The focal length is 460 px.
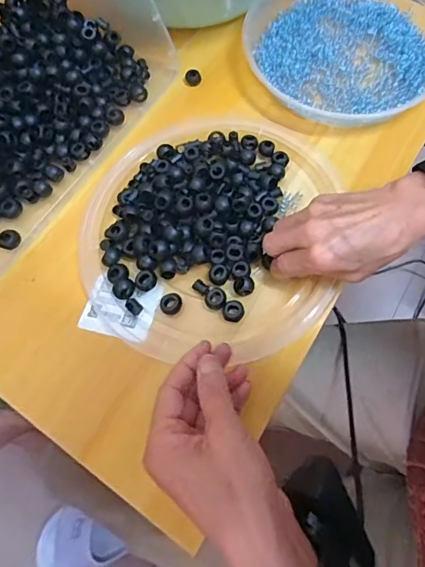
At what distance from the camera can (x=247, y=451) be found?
0.294 m

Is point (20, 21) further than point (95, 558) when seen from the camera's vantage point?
No

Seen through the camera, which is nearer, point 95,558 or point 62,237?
point 62,237

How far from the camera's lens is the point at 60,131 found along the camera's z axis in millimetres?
459

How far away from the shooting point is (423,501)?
1.331 ft

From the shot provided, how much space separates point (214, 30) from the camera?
49.7 cm

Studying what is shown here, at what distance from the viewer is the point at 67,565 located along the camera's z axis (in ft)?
2.659

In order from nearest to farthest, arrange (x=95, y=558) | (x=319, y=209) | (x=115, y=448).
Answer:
1. (x=319, y=209)
2. (x=115, y=448)
3. (x=95, y=558)

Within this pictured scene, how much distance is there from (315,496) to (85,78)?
425 millimetres

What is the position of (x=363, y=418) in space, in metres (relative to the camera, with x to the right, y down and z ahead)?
(0.165, 0.134, 0.508)

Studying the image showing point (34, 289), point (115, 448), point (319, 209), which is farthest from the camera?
point (34, 289)

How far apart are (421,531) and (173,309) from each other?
0.273 m

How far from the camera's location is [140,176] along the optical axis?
0.441m

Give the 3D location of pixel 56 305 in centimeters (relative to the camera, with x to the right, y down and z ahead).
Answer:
(-12.7, 0.9, 42.9)

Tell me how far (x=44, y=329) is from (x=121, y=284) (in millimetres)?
71

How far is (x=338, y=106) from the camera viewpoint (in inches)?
17.57

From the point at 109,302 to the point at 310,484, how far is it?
8.42 inches

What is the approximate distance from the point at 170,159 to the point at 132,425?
0.764 ft

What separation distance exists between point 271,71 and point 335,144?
11.2 cm

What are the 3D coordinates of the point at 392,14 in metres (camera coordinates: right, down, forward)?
(0.210, -0.320, 0.457)

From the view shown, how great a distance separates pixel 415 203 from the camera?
322 mm

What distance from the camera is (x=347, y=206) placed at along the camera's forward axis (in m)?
0.337

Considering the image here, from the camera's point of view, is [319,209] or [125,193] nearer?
[319,209]
